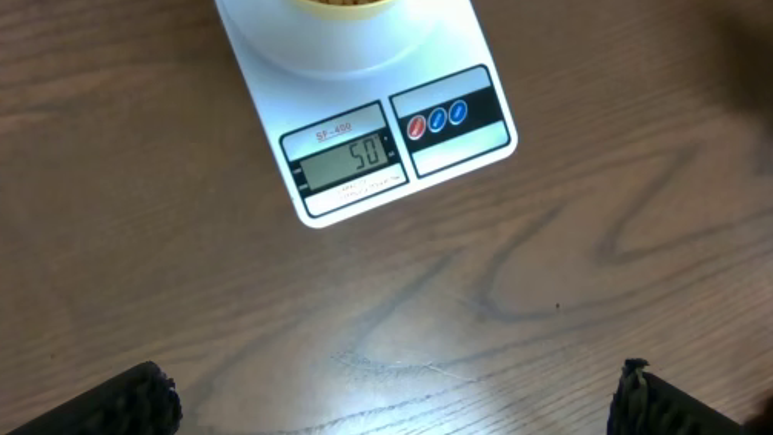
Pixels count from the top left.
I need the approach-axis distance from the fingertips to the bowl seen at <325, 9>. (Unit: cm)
The approach-axis offset between the TCP and the bowl seen at <325, 9> is 20.8 cm.

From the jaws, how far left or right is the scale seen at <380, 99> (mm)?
The side-to-side move that centers the gripper on the scale seen at <380, 99> is 11 mm to the left.

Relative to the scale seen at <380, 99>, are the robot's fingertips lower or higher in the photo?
The robot's fingertips are lower in the photo.

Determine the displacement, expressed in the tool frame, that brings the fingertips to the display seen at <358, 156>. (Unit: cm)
The hand-frame displacement from the fingertips to the display seen at <358, 156> is 2.5 cm to the left, 2.8 cm down and 23.0 cm forward.

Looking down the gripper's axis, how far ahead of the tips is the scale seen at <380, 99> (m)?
The gripper's remaining advance to be level with the scale seen at <380, 99> is 0.245 m.

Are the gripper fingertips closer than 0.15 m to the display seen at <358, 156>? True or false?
false

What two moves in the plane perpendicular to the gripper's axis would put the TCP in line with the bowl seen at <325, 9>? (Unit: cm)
In the gripper's own frame, pointing the fingers straight at the bowl seen at <325, 9> calls for a shift of 3.8 cm to the left and 5.8 cm up.

